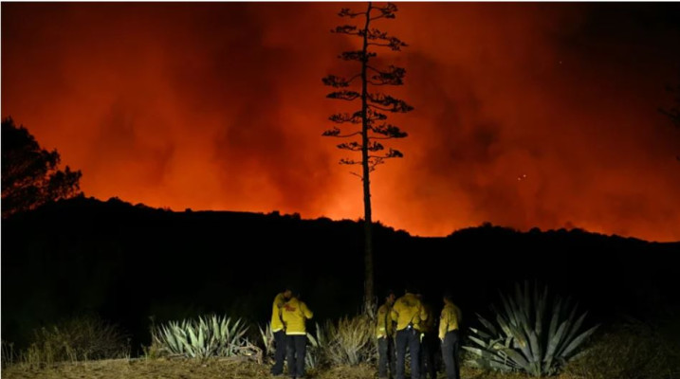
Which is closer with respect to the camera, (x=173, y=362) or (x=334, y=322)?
(x=173, y=362)

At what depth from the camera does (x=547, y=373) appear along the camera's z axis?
1698cm

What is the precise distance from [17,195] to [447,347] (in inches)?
1211

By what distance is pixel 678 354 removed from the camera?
53.9 ft

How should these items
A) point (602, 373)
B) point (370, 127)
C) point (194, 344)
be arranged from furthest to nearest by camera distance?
1. point (370, 127)
2. point (194, 344)
3. point (602, 373)

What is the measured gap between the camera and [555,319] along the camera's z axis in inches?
671

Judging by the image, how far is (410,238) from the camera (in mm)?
66875

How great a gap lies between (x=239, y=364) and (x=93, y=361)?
10.1ft

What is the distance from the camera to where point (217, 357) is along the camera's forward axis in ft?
61.4

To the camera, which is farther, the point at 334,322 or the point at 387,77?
the point at 334,322

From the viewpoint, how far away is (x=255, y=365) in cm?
1795

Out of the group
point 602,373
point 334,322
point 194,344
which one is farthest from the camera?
point 334,322

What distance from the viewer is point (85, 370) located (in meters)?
17.2

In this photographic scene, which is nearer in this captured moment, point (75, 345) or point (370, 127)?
point (75, 345)

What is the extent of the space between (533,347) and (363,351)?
3.48m

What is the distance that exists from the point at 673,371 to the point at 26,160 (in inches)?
1296

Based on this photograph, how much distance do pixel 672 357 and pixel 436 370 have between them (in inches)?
172

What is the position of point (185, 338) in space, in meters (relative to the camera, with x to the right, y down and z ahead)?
(-3.32, 3.21, 19.28)

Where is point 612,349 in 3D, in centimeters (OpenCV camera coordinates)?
(500, 294, 1652)

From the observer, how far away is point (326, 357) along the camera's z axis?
18.4m

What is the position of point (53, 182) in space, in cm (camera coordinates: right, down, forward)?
(-1367, -34, 4288)

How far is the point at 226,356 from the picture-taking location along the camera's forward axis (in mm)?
18844

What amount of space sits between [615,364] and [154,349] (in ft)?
31.0
